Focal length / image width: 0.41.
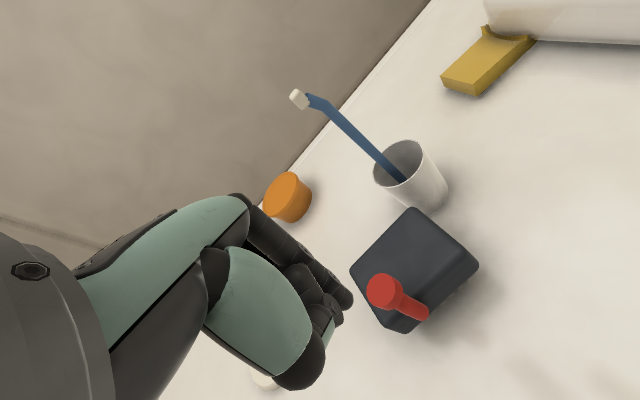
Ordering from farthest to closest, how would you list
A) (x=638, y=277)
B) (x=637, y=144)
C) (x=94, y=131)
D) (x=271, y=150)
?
(x=271, y=150)
(x=94, y=131)
(x=637, y=144)
(x=638, y=277)

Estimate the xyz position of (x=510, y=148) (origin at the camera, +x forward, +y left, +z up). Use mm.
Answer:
(338, -233, 63)

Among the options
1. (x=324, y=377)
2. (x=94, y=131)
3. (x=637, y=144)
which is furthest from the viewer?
(x=94, y=131)

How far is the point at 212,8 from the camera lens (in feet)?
5.499

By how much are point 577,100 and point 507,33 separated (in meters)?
0.158

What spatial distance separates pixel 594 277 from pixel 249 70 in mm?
2069

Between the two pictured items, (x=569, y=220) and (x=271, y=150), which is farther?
(x=271, y=150)

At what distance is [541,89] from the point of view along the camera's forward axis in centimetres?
34.6

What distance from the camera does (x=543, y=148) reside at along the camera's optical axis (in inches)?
12.30

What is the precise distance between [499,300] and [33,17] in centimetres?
228.5

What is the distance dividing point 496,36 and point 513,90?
4.23 inches

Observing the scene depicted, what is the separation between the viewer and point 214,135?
6.730 ft

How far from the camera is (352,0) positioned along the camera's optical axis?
1.926m

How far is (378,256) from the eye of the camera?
12.01 inches

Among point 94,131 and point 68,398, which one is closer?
point 68,398

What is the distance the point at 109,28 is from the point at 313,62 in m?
1.238

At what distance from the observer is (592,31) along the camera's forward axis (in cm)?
31.1

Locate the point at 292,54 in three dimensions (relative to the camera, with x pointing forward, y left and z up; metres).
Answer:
(1.963, 0.195, 1.034)

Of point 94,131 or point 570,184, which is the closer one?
point 570,184

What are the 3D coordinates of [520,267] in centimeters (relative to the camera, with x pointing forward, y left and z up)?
(27.5, -20.0, -6.7)

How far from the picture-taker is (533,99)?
0.347m

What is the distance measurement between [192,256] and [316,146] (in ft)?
1.999

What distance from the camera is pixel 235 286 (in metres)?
0.072
